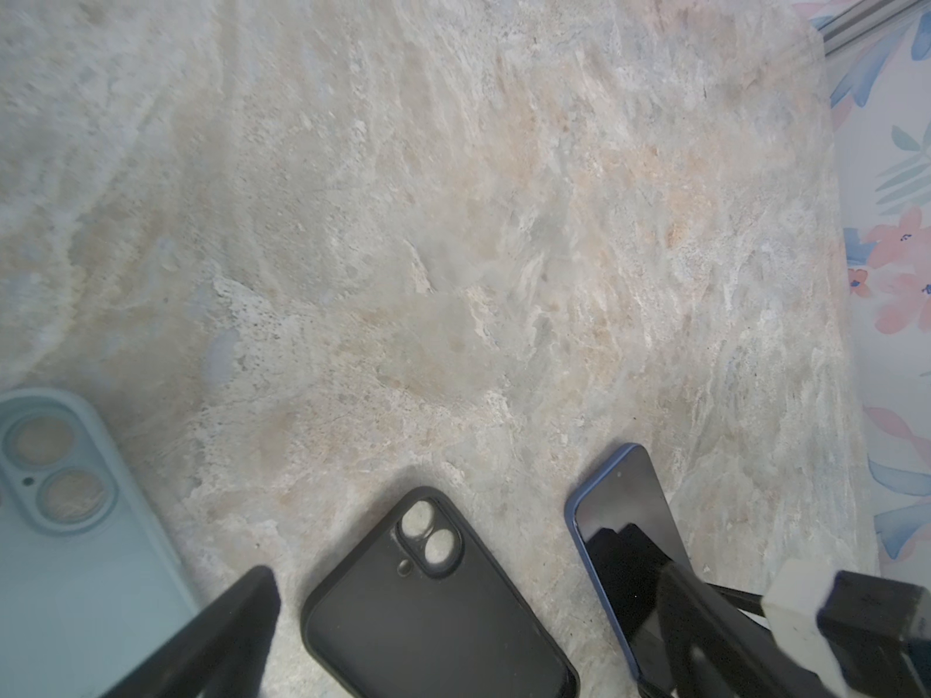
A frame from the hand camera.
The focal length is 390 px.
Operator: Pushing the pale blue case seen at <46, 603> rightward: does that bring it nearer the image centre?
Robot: yes
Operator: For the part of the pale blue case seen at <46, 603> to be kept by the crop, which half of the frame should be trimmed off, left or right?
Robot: right
